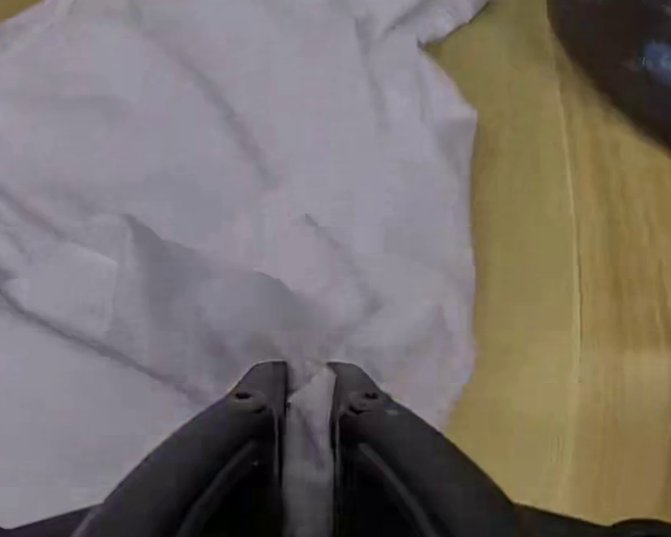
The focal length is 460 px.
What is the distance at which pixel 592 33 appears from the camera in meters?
0.26

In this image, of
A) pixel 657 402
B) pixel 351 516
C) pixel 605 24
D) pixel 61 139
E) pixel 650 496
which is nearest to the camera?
pixel 351 516

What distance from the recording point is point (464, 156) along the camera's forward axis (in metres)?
0.21

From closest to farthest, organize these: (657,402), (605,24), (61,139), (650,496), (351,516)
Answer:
(351,516) → (650,496) → (657,402) → (61,139) → (605,24)

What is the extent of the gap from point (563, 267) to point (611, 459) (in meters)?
0.09

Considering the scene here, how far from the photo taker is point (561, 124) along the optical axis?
0.26m

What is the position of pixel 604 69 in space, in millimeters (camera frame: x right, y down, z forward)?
(190, -127, 266)

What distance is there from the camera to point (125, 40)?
0.807 ft

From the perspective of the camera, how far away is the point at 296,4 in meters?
0.28

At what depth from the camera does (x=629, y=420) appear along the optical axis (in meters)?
0.17

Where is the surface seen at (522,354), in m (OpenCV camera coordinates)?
(0.077, 0.038, 0.182)

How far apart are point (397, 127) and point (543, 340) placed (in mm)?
120

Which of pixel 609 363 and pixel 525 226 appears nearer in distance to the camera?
pixel 609 363

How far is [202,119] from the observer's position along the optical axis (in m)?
0.22

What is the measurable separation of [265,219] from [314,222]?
2.1cm

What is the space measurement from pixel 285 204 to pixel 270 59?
0.358 ft

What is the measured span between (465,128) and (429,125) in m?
0.02

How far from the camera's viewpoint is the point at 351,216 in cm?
19.3

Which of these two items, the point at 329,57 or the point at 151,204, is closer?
the point at 151,204

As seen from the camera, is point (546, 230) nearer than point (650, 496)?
No

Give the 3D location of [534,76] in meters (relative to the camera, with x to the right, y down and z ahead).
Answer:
(0.144, -0.130, 0.289)

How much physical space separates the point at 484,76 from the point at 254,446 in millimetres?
282

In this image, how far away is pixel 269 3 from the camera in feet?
0.90
